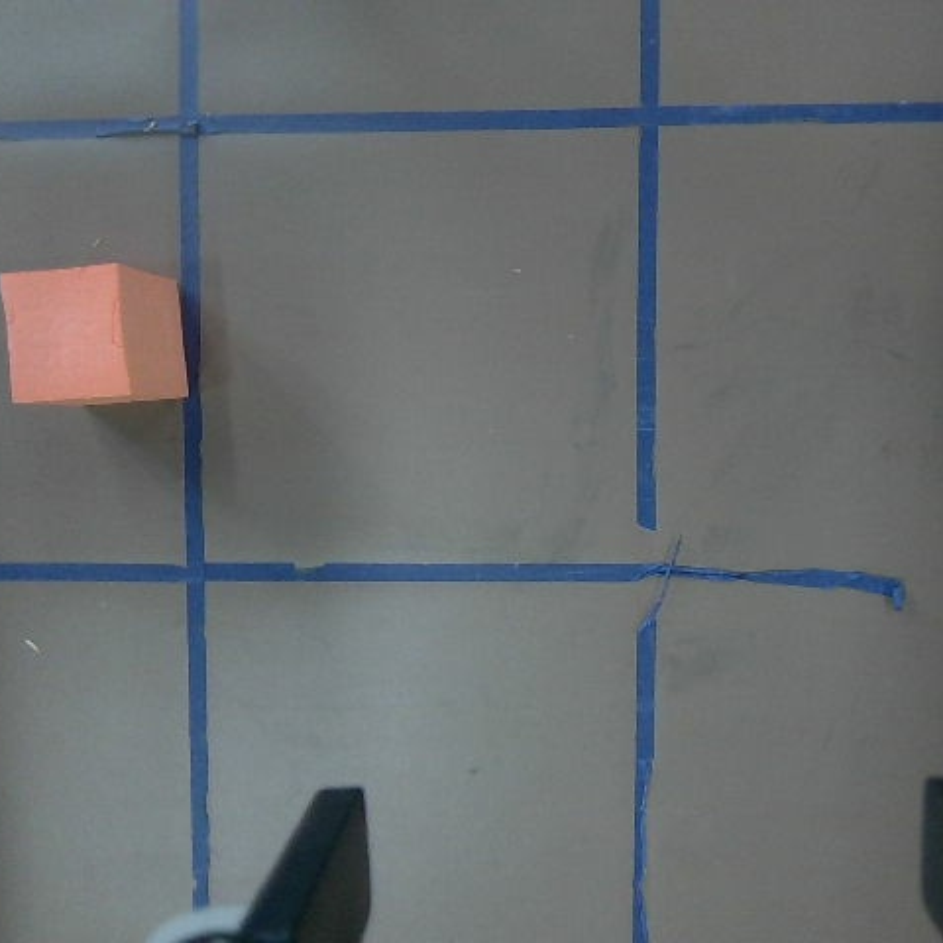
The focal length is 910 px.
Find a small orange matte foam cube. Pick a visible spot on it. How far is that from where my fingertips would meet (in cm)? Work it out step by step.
Where the fingertips would meet: at (639, 803), depth ≈ 16.0 cm
Small orange matte foam cube: at (93, 329), depth ≈ 42.9 cm
Forward = object depth − fingertip depth = 42.9 − 16.0 = 26.9 cm
Right of the fingertips ≈ -23.7 cm
Down from the fingertips ≈ -12.7 cm
Total distance = √(forward² + right² + down²) = √(26.9² + (-23.7)² + (-12.7)²) = 38.0 cm
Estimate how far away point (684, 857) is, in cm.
49.2
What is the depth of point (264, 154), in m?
0.481
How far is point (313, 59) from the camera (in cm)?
47.6
